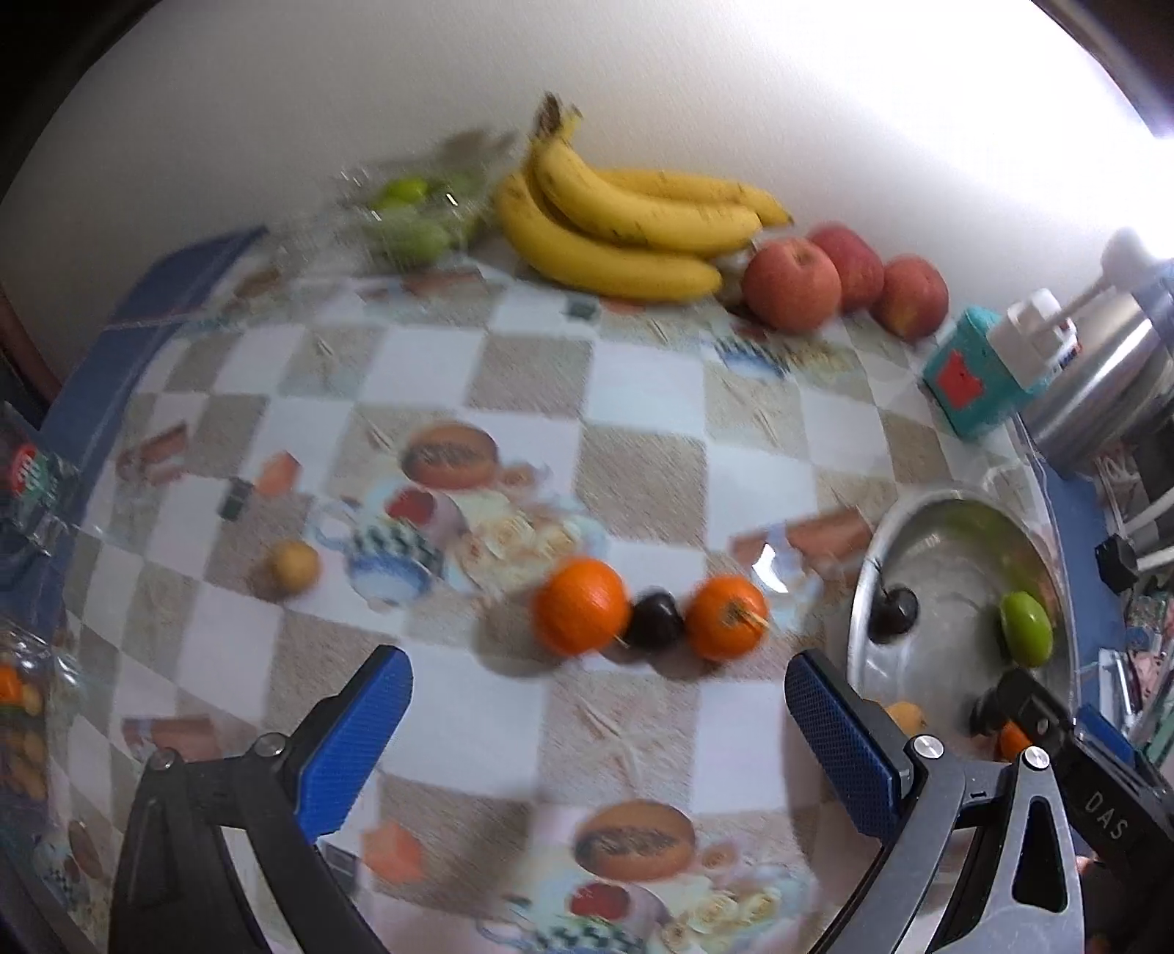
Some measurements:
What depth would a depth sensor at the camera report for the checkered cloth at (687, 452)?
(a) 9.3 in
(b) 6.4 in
(a)
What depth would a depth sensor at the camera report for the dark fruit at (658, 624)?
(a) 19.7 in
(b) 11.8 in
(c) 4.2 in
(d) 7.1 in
(d)
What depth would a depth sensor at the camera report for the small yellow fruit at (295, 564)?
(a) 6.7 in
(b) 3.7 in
(a)
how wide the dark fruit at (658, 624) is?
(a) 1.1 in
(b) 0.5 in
(a)
